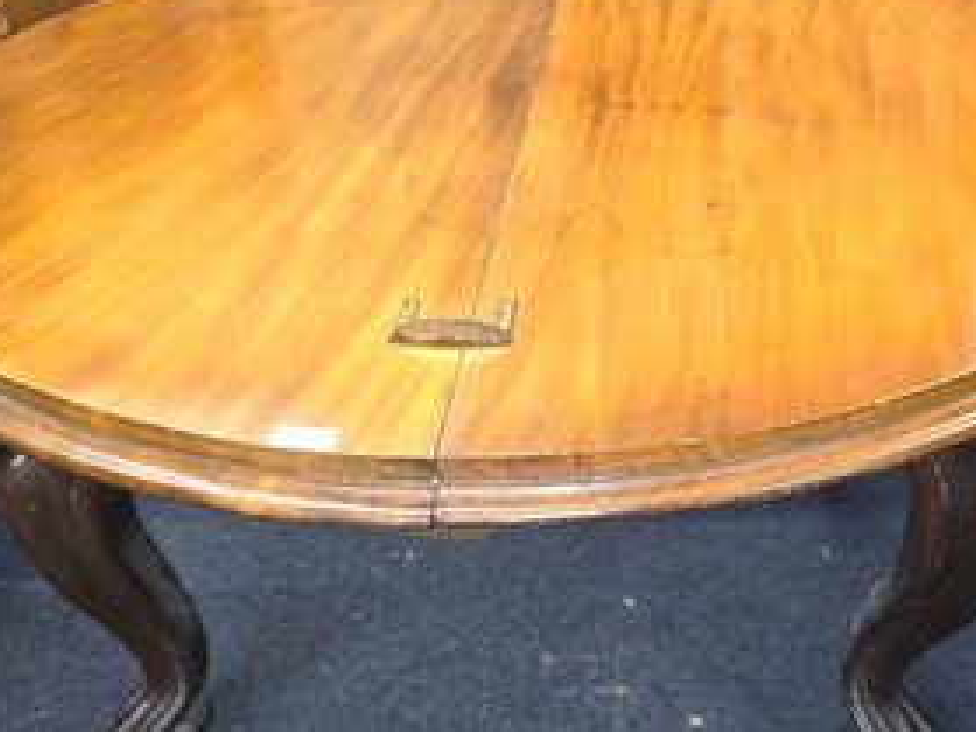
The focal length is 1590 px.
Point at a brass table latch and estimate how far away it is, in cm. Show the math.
Position in the image: (456, 327)
Edges: (393, 330), (512, 327)
Apparent size = √((512 - 393)² + (330 - 327)²) = 119 px
Actual size ≈ 9.8 cm
Depth = focal length × actual size / apparent size = 1590 × 9.8 / 119 = 130.9 cm
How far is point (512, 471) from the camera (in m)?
1.207
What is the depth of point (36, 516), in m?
1.606
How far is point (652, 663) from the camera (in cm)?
218.3
